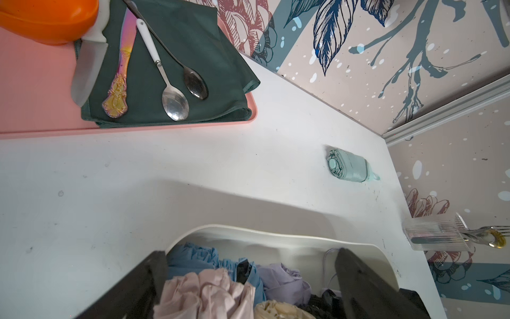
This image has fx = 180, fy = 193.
Operator: Which direction along each gripper axis, and how far, to get the fingertips on the spoon located at (175, 103)?
Robot: left by 11.6 cm, up by 3.2 cm and forward by 21.3 cm
